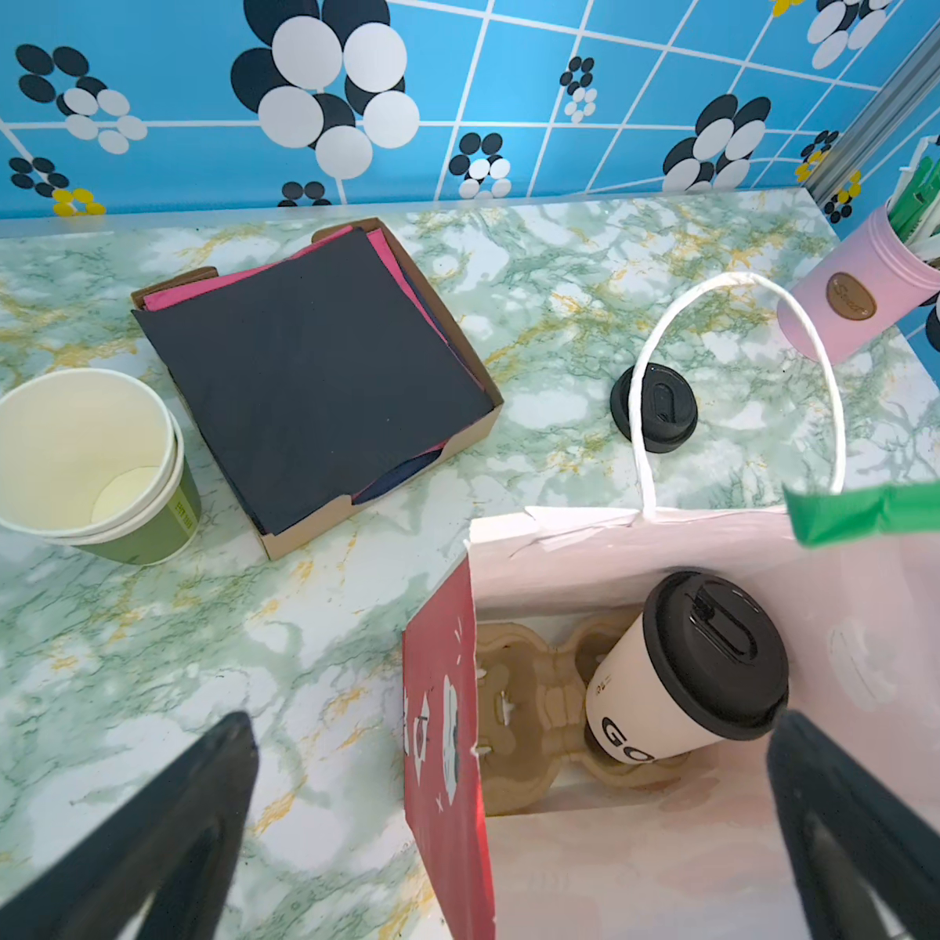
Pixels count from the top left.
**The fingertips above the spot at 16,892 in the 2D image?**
yes

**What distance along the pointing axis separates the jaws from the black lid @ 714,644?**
approximately 5.2 inches

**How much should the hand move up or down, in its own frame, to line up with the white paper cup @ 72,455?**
2.3 inches down

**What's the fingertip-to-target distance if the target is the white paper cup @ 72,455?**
approximately 13.1 inches

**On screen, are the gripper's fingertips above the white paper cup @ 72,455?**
no

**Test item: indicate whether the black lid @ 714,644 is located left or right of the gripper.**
right

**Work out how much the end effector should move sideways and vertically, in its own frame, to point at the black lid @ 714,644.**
4.3 inches right; 4.7 inches down

